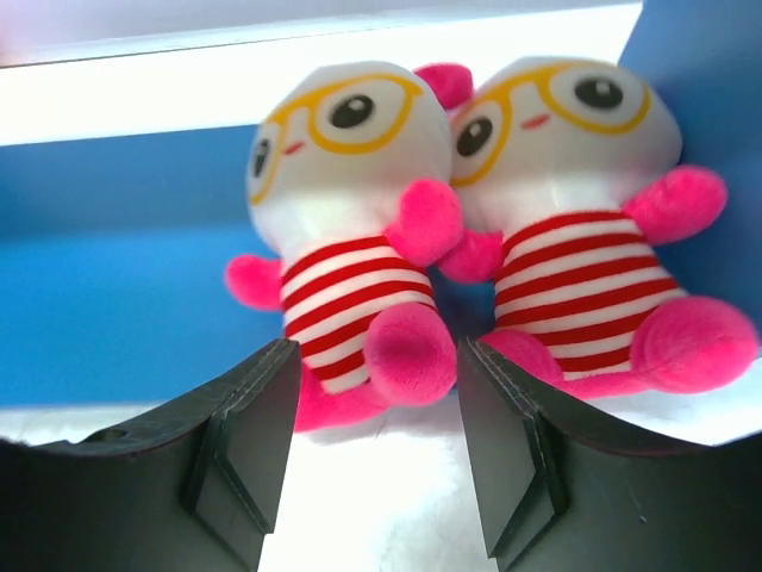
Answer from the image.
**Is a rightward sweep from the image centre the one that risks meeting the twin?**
yes

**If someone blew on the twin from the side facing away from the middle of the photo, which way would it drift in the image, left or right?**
left

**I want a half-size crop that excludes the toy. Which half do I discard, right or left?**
right

